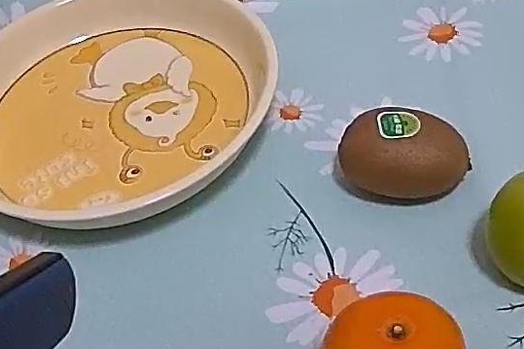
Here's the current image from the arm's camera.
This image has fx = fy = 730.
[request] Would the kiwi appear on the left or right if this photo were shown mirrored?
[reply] left
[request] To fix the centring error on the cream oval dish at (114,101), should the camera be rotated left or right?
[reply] left
